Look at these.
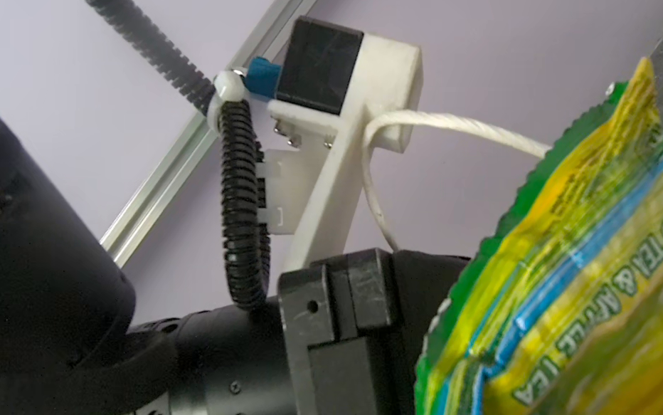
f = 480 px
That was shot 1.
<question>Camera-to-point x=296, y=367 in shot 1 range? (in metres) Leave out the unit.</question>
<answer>0.132</answer>
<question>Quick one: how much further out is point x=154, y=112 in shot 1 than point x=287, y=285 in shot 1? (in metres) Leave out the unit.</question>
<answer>0.400</answer>
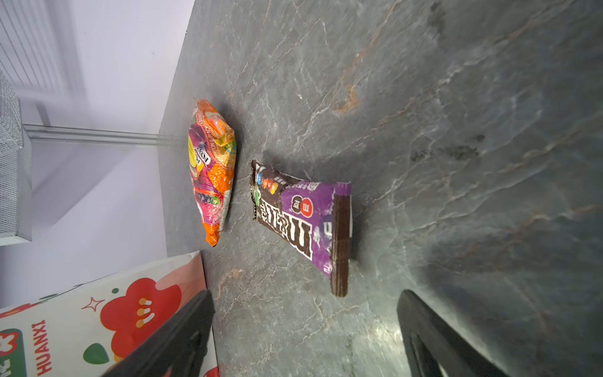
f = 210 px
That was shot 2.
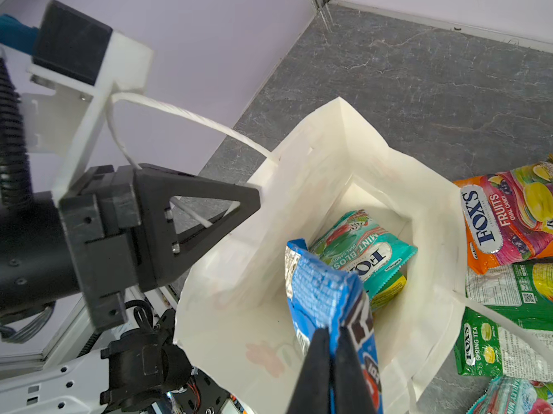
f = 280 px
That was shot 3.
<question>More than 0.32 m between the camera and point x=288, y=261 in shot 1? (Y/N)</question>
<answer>N</answer>
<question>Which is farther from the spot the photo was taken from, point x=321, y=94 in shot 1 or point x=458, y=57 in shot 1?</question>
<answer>point x=458, y=57 in shot 1</answer>
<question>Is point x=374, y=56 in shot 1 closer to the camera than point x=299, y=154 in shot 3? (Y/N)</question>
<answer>Y</answer>
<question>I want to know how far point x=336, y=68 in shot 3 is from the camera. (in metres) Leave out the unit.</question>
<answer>0.588</answer>
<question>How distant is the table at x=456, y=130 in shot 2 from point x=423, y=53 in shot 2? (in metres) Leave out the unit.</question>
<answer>0.038</answer>
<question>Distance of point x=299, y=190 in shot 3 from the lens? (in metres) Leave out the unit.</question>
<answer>0.250</answer>
